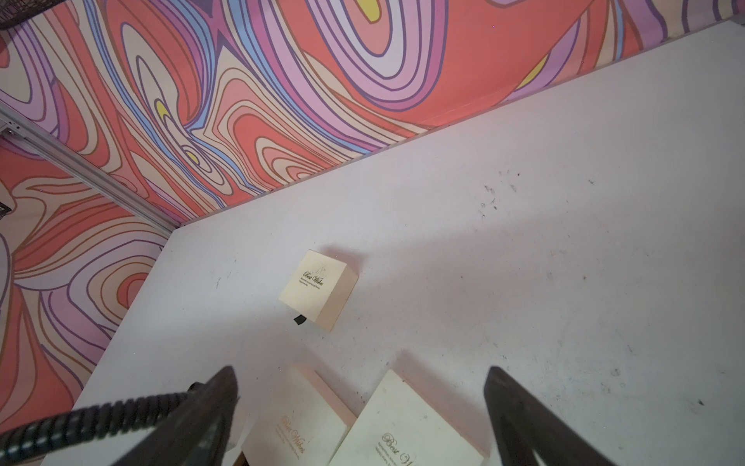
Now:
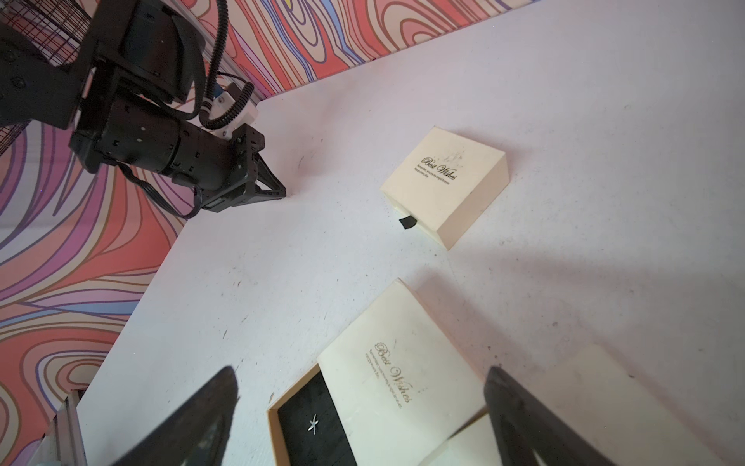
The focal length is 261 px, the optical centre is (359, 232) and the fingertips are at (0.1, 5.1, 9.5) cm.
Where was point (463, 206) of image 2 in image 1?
[329, 302]
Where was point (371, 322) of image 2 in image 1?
[277, 403]
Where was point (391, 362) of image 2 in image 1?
[291, 428]
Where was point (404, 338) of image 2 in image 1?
[298, 407]
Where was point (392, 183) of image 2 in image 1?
[286, 293]
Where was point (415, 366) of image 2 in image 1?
[306, 424]
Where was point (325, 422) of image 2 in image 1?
out of view
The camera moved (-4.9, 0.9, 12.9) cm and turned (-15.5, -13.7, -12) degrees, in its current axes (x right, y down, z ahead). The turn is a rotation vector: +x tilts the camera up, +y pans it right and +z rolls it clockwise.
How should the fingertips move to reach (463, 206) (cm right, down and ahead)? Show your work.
Match in image 1: (329, 302)
Lens distortion: small
Corrected for the turn = (329, 302) rotated by (15.5, 13.7, 12) degrees = (385, 229)
Parallax in x = 385 - 463 = -78 px
Pixels from centre = 385 - 359 = 26 px
Depth = (focal length × move right - pixels from centre × move ahead) / parallax = (261 × (-4.9) - 26 × 12.9) / (-78) = (-1278.9 - 335.4) / (-78) = -1614.3 / (-78) = 20.7 cm
Right of the camera ≈ 8.3 cm
Down from the camera ≈ -1.9 cm
From the fingertips = (right, down, depth) - fingertips = (8.3, -1.9, 20.7) - (0.1, 5.1, 9.5) = (8.2, -7.0, 11.2) cm
Between the fingers? no
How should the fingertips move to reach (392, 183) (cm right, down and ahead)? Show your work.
Match in image 1: (286, 293)
Lens distortion: small
Corrected for the turn = (286, 293) rotated by (15.5, 13.7, 12) degrees = (348, 211)
Parallax in x = 348 - 392 = -44 px
Pixels from centre = 348 - 359 = -11 px
Depth = (focal length × move right - pixels from centre × move ahead) / parallax = (261 × (-4.9) - (-11) × 12.9) / (-44) = (-1278.9 - (-141.9)) / (-44) = -1137 / (-44) = 25.8 cm
Right of the camera ≈ 3.3 cm
Down from the camera ≈ -4.6 cm
From the fingertips = (right, down, depth) - fingertips = (3.3, -4.6, 25.8) - (0.1, 5.1, 9.5) = (3.2, -9.7, 16.3) cm
Between the fingers? no
